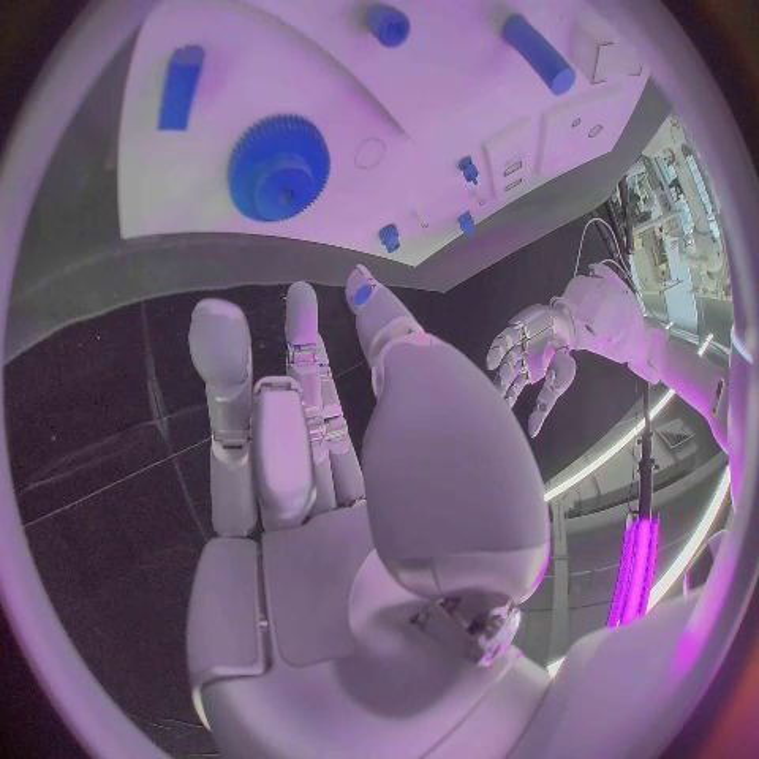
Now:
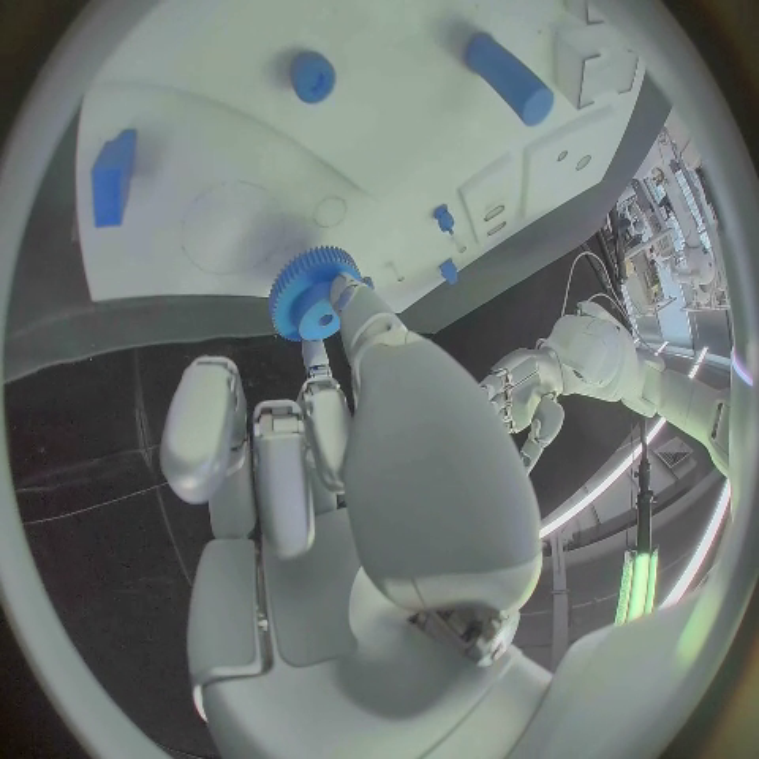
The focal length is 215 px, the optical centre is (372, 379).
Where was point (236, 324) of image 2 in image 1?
[263, 270]
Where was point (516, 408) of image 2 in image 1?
[531, 361]
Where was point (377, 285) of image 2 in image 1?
[401, 233]
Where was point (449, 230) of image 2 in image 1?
[474, 180]
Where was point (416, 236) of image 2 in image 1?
[441, 185]
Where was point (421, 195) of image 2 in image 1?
[451, 145]
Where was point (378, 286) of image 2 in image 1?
[402, 234]
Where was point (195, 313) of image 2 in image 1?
[225, 256]
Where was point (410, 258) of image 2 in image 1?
[433, 207]
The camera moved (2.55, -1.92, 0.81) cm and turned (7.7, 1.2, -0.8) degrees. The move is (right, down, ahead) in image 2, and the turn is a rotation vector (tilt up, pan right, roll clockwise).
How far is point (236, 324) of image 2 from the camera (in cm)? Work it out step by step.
In image 1: (263, 270)
Lens distortion: too large to triangulate
Depth ≈ 18.9 cm
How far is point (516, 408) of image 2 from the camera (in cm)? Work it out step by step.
In image 1: (531, 361)
Lens distortion: too large to triangulate
Depth ≈ 26.0 cm
